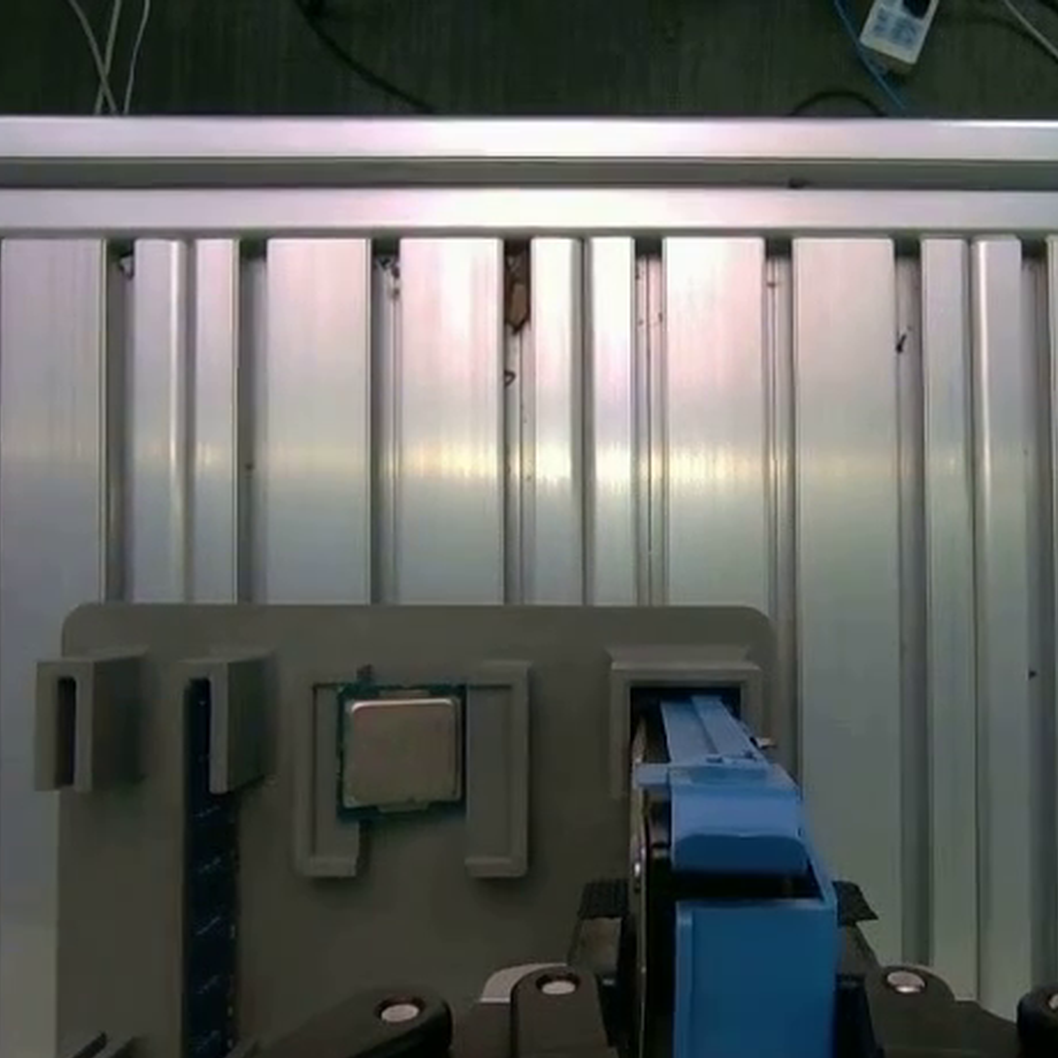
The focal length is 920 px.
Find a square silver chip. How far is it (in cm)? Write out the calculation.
Location: (399, 760)
Endpoints: (342, 754), (459, 751)
Size in pixels = sqrt((459 - 342)^2 + (754 - 751)^2) = 117 px
Actual size: about 3.2 cm
Depth = focal length * actual size / size in pixels = 920 * 3.2 / 117 = 25.2 cm
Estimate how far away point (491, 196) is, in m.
0.279
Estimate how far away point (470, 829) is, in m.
0.259
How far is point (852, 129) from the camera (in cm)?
28.0
